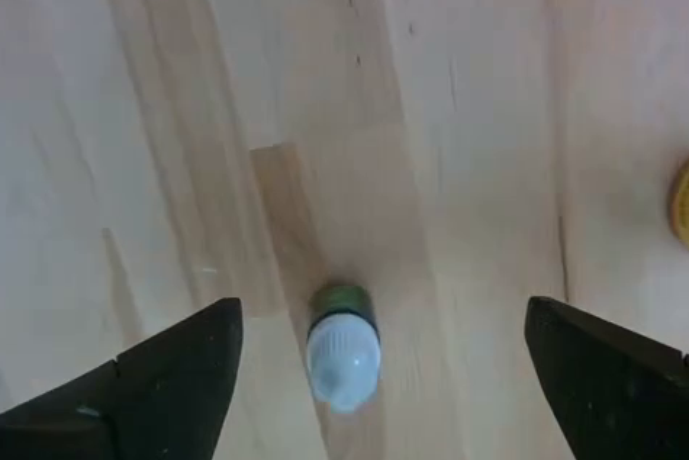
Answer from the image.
**Question:** The small white-capped bottle — how wide is it in reality? Report lengths in cm. Return JSON.
**Answer:** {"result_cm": 1.8}

**Question:** Work out how far the small white-capped bottle is from the camera's viewpoint. Report lengths in cm. Return JSON.
**Answer:** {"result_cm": 11.1}

